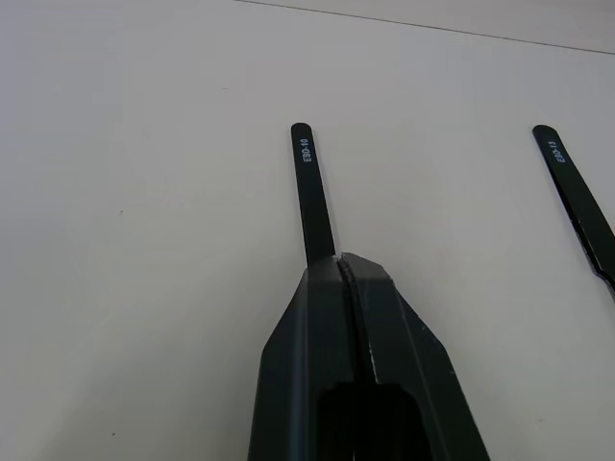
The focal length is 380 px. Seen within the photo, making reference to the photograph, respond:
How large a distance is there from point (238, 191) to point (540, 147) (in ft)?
0.373

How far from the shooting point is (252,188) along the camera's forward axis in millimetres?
121

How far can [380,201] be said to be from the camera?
12.0cm

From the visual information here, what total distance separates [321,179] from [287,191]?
1.2 centimetres

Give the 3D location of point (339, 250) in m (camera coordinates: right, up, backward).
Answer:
(0.009, -0.006, -0.108)

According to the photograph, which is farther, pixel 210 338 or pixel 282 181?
pixel 282 181

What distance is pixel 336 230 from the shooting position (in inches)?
4.39

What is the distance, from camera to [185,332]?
0.091m

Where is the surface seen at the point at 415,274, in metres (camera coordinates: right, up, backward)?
(0.030, -0.012, -0.103)

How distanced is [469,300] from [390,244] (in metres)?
0.026

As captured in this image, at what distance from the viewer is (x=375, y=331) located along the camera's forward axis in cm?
6.3

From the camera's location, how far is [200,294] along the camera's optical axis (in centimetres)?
9.8

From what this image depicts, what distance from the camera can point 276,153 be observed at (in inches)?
5.12

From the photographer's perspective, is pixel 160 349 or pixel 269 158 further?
pixel 269 158

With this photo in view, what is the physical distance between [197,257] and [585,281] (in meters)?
0.114

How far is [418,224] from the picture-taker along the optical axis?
4.55 inches

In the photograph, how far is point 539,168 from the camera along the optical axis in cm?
13.5

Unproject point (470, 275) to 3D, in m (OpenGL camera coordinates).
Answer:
(0.047, -0.013, -0.108)

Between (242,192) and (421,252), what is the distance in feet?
0.188

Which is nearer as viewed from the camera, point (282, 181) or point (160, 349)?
point (160, 349)
